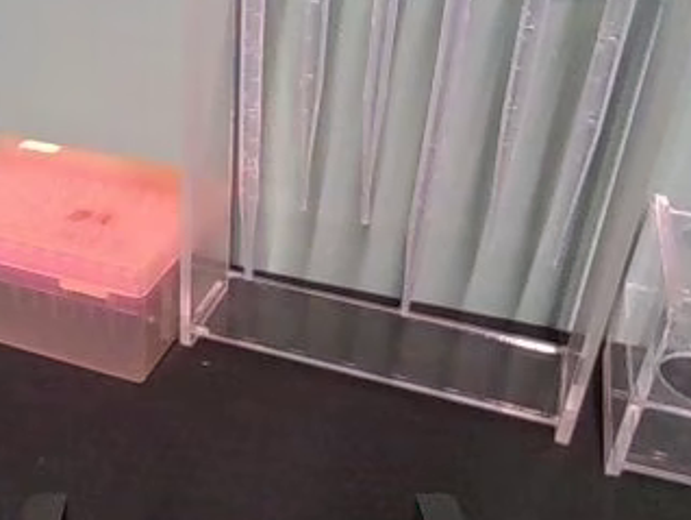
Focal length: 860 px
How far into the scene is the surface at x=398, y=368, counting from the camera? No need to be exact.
349 millimetres
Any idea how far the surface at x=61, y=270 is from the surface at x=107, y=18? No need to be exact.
121 millimetres
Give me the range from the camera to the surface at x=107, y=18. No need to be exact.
360 millimetres
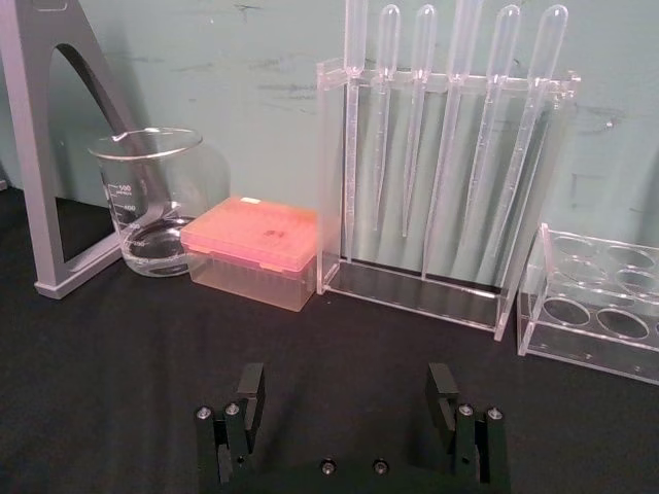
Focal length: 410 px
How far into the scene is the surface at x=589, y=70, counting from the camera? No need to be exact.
264 millimetres
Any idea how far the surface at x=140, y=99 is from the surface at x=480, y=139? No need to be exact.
332 millimetres
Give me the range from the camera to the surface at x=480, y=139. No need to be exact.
299 millimetres
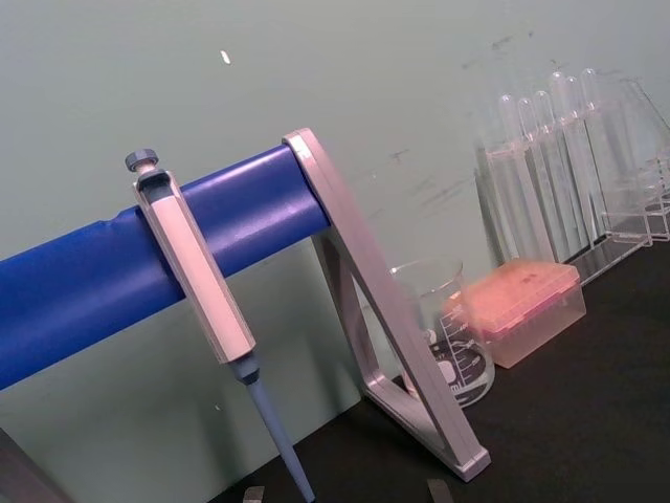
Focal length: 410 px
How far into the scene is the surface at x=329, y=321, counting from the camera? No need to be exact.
464 millimetres
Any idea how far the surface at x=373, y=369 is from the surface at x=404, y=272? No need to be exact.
113 millimetres
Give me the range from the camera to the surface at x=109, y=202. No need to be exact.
377 millimetres
